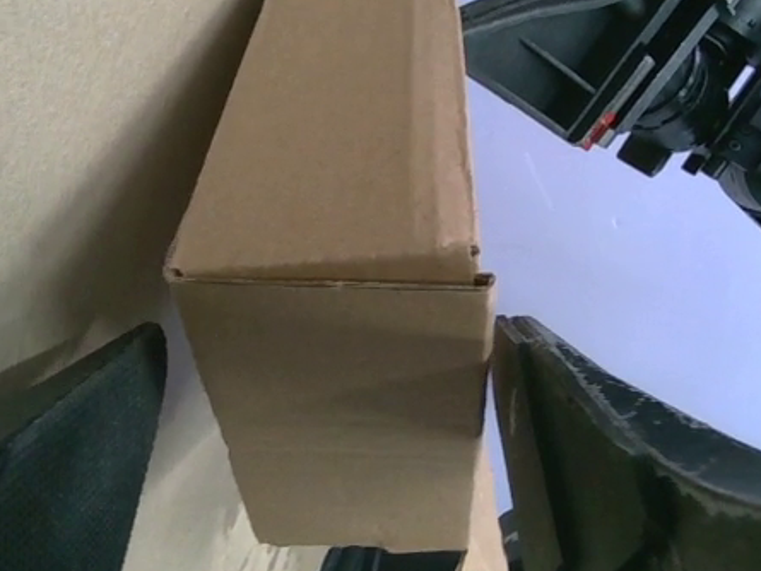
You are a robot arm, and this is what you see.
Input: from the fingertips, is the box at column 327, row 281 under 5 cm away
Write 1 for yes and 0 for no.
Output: 1
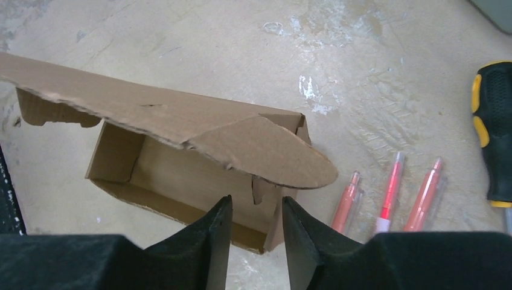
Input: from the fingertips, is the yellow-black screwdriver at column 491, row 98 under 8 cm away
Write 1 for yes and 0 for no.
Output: 0
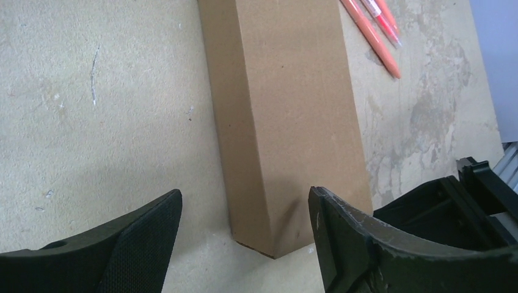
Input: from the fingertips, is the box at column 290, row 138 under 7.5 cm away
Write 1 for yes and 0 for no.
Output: 1
